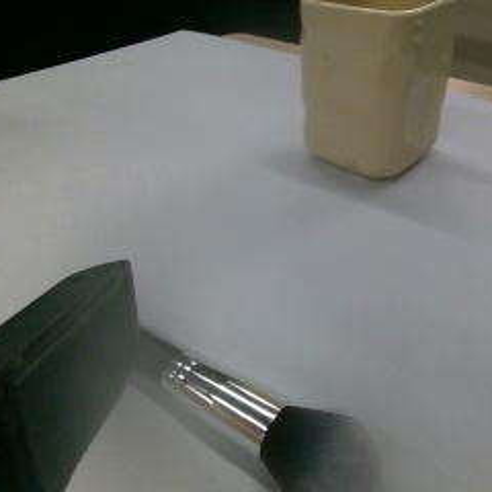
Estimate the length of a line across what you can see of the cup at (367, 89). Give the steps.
Actual size ≈ 9.2 cm
Edge pixels: (304, 89), (443, 89)
Size in pixels = 443 − 304 = 139 px
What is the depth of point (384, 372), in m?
0.191
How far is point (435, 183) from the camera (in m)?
0.307
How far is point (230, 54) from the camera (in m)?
0.546
